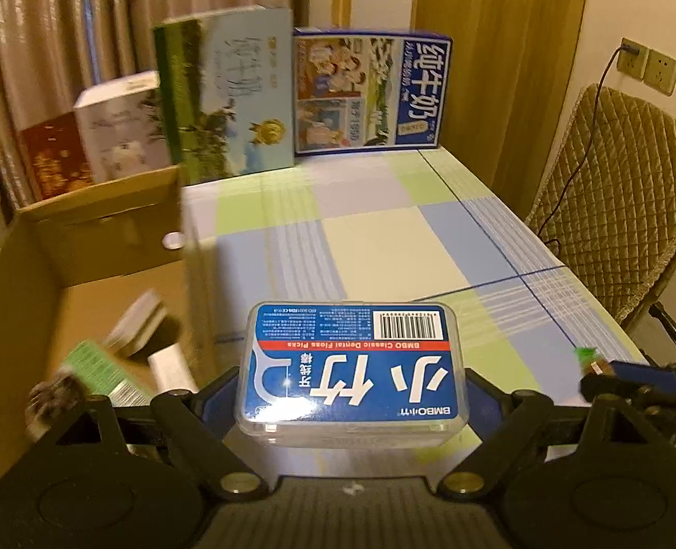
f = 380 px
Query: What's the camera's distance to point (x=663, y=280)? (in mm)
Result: 660 mm from the camera.
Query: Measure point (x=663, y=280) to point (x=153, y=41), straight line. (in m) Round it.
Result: Looks like 1.11 m.
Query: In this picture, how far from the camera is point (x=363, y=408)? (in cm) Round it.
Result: It's roughly 12 cm from the lens.
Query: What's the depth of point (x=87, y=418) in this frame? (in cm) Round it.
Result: Roughly 8 cm.
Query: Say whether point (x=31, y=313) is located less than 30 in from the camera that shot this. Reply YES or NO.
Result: YES
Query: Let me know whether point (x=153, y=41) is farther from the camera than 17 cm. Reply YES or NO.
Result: YES
